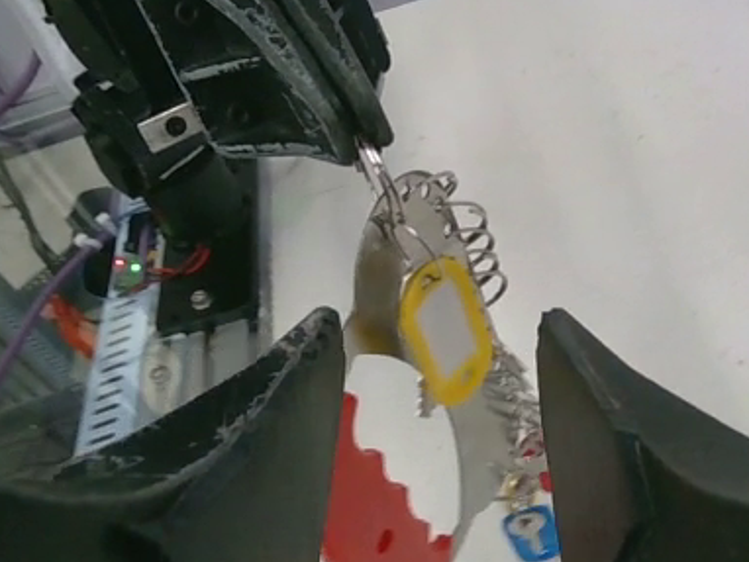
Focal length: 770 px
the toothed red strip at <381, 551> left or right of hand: left
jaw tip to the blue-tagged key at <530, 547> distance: 23.1 cm
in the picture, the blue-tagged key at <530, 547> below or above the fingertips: below
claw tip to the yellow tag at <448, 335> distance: 3.1 cm
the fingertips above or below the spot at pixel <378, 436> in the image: above
